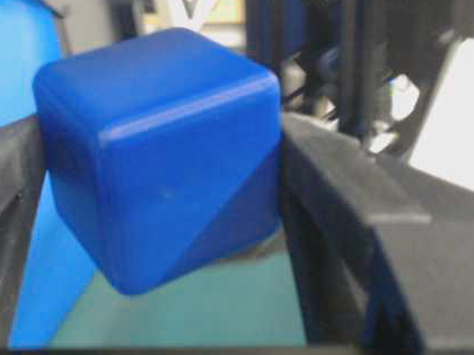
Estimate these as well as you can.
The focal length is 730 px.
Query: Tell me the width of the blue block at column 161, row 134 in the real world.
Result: Approximately 4.9 cm.
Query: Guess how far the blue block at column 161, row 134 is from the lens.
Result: Roughly 12.7 cm from the viewpoint.
